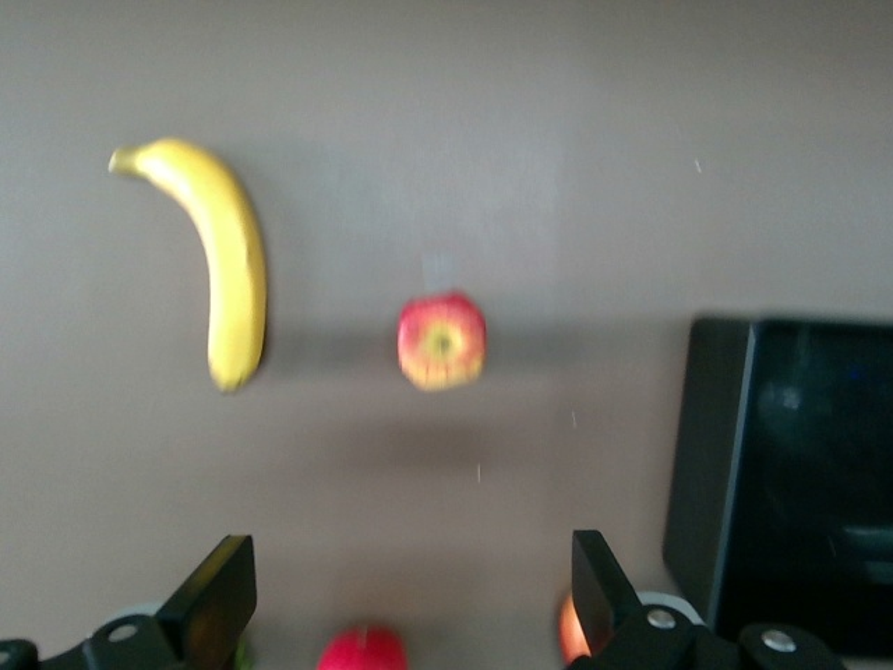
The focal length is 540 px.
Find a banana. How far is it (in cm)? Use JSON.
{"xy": [184, 170], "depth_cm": 37.3}
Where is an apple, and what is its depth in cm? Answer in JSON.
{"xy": [441, 328], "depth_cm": 36.4}
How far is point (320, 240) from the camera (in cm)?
41.7
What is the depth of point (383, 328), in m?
0.428
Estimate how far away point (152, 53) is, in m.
0.395
